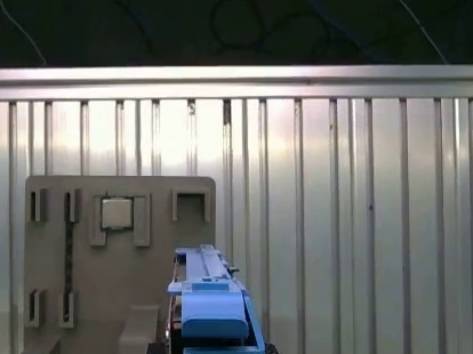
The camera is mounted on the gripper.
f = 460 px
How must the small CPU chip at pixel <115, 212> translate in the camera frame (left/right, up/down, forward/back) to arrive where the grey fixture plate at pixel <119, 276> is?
Right 3 mm, down 70 mm, forward 8 mm
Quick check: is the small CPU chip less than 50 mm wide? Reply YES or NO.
YES
